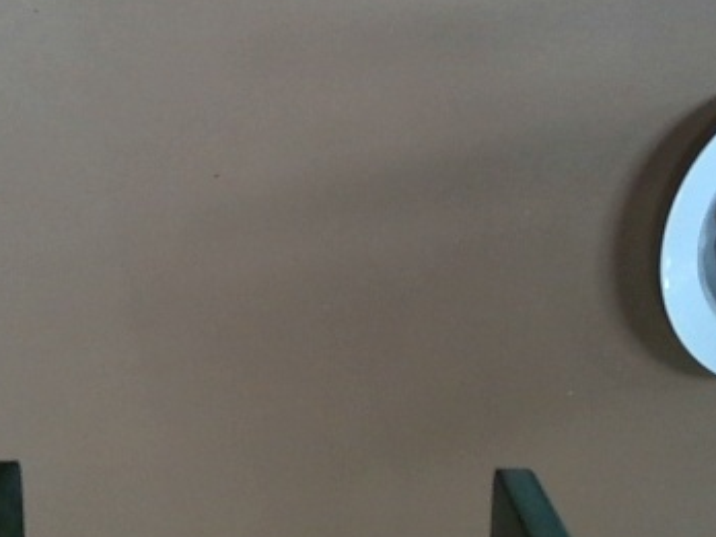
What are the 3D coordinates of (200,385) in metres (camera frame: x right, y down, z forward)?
(-0.104, 0.076, 0.524)

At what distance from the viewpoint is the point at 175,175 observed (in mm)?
475

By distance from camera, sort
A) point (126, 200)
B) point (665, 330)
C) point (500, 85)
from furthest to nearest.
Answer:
point (665, 330) → point (500, 85) → point (126, 200)

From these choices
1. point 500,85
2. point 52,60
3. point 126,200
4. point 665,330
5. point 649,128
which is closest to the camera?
point 52,60

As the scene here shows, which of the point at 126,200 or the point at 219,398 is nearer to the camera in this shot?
the point at 126,200

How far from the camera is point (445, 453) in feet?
1.922

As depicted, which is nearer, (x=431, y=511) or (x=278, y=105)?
(x=278, y=105)

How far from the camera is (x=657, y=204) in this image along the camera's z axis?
0.559m

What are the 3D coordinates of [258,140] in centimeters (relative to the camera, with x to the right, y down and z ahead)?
(-6.1, -7.8, 47.9)

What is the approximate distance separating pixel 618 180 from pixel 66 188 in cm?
35.8

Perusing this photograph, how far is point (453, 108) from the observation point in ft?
1.645

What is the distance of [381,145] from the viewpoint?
498mm

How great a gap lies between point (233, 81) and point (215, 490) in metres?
0.278

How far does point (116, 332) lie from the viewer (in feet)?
1.636

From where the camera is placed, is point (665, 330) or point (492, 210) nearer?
point (492, 210)

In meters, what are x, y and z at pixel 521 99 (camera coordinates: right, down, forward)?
(0.104, -0.108, 0.510)

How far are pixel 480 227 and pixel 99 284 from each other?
24.7 centimetres

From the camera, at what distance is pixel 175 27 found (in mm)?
446

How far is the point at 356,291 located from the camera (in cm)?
52.8

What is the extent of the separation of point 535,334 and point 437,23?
0.745 ft

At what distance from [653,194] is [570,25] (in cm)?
13.4

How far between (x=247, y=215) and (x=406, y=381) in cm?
16.4

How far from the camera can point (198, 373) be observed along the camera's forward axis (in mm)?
521
